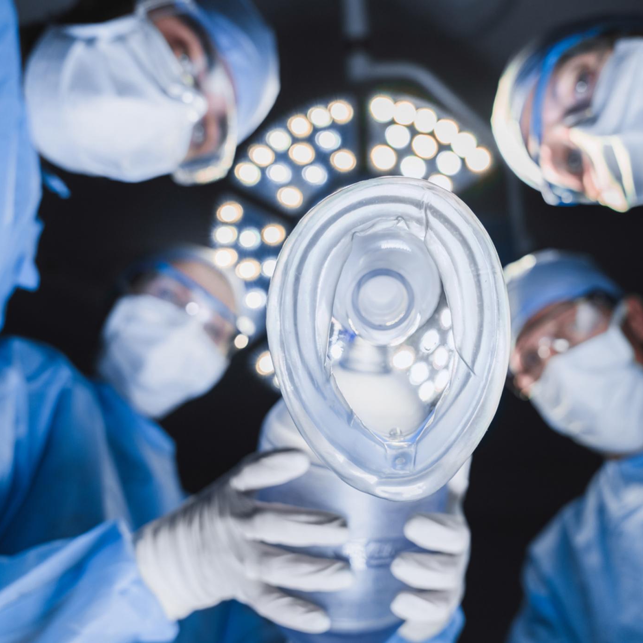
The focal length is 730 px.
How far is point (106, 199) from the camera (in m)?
0.767
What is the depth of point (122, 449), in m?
0.671
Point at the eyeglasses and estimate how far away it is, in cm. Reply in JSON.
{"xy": [553, 339], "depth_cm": 68.9}
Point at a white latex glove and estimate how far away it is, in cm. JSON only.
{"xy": [243, 547], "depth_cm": 46.1}
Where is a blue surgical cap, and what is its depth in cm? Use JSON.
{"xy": [551, 282], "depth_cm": 70.2}
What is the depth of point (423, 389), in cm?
36.9
